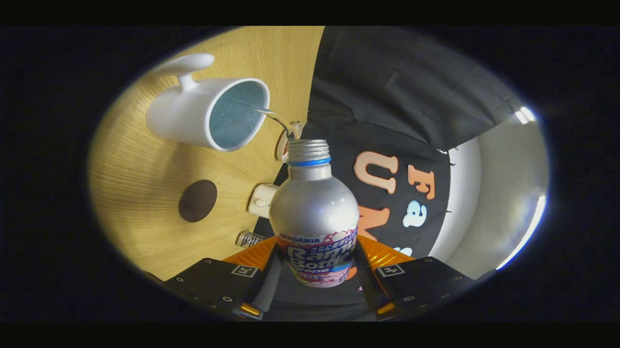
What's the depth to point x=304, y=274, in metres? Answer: 0.113 meters
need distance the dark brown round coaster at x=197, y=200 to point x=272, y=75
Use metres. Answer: 0.334 meters
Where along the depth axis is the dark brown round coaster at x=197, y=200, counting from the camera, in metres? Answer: 0.219 meters
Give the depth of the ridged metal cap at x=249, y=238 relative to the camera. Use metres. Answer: 0.493 meters
